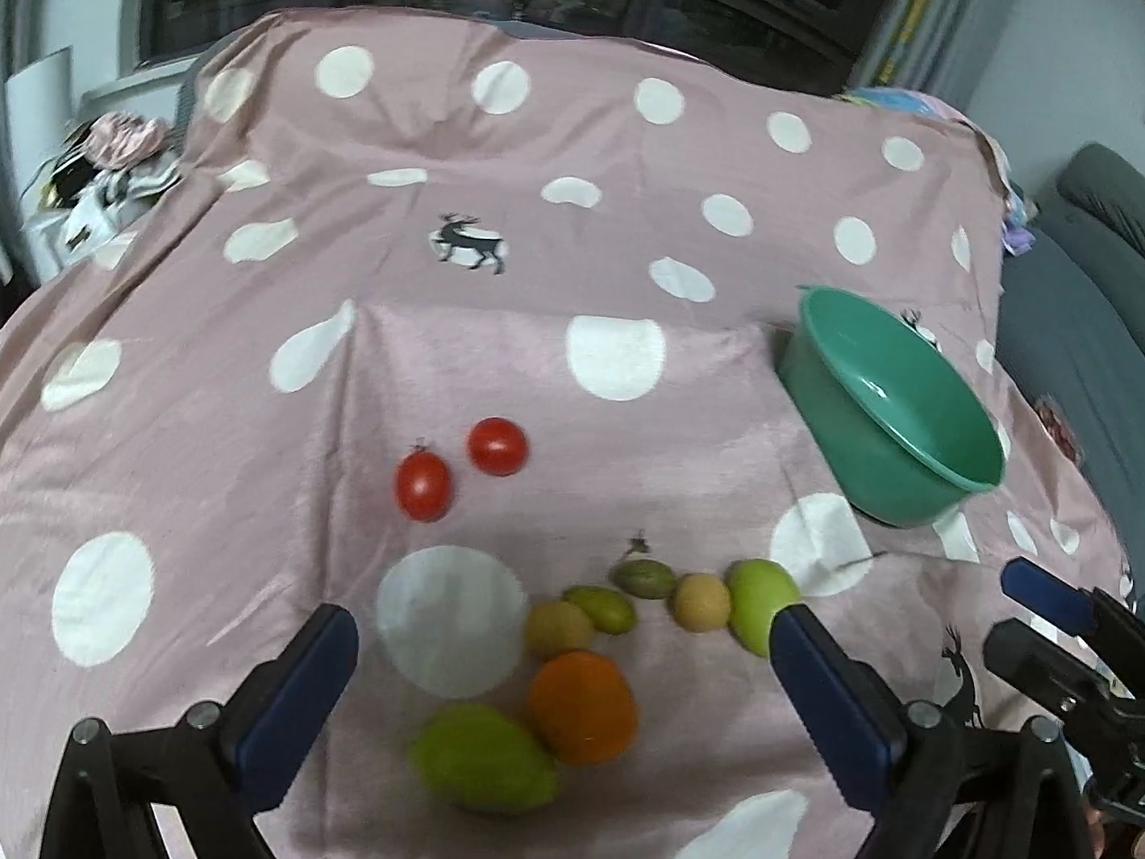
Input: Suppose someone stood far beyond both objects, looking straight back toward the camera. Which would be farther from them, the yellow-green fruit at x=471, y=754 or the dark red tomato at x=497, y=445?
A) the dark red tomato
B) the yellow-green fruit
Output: B
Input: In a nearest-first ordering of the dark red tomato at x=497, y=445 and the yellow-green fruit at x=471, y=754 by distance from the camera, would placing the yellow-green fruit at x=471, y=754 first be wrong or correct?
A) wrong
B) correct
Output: B
